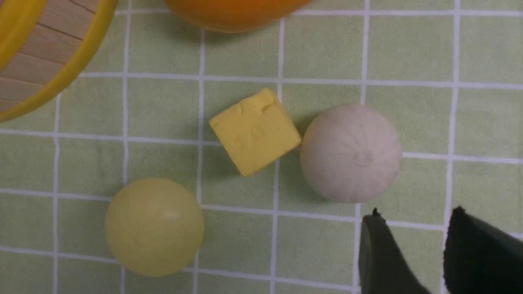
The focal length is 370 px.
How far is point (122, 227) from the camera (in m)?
0.197
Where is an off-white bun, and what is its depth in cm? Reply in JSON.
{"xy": [351, 155], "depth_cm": 17.6}
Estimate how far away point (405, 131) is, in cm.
21.0
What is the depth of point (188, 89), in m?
0.229
